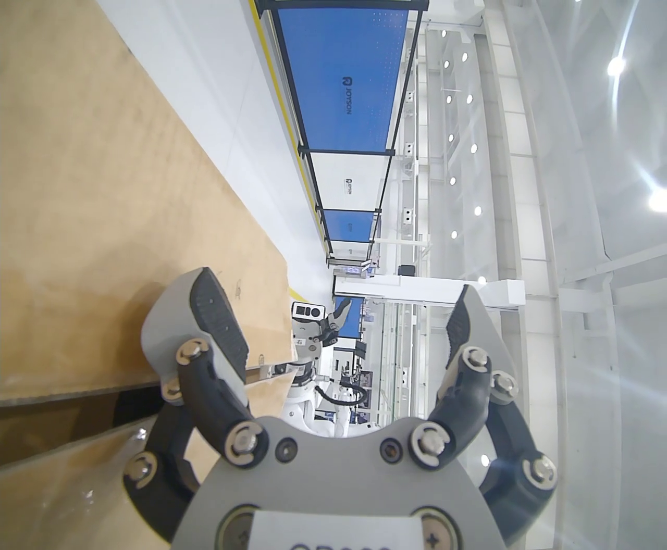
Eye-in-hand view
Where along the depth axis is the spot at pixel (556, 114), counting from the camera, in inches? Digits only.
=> 181.0
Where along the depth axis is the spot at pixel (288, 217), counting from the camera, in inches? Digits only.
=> 117.6
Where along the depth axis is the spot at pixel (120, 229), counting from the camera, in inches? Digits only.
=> 3.3
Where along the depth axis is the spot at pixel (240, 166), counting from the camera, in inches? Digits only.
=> 67.9
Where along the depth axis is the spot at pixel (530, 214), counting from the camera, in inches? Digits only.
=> 209.3
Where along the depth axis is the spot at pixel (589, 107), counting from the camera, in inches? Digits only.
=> 151.6
